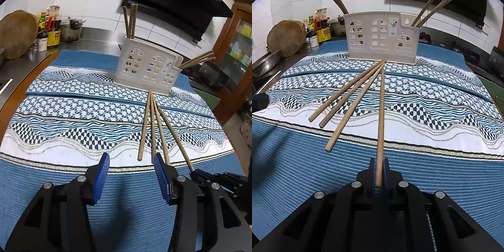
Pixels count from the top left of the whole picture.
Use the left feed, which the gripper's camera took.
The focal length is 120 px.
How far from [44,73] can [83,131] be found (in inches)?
10.20

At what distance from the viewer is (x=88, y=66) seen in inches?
14.98

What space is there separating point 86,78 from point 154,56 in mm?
201

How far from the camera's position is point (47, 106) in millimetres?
217

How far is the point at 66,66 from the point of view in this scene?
34.4 cm

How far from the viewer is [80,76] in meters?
0.317

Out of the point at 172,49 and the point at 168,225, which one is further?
the point at 172,49

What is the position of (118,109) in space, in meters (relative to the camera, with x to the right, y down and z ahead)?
(-0.017, -0.037, 0.272)

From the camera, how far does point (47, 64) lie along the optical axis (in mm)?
357

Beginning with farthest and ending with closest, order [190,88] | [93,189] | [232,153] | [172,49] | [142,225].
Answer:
1. [172,49]
2. [190,88]
3. [232,153]
4. [142,225]
5. [93,189]

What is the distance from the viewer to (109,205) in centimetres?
14.0

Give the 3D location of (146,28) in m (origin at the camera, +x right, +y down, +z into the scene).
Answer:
(0.176, -0.914, 0.836)

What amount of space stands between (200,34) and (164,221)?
1.500m

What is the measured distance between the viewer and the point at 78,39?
0.726 meters

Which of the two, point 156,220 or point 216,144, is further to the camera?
point 216,144

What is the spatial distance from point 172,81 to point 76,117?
0.988 feet

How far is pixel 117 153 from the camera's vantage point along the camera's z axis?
199 mm
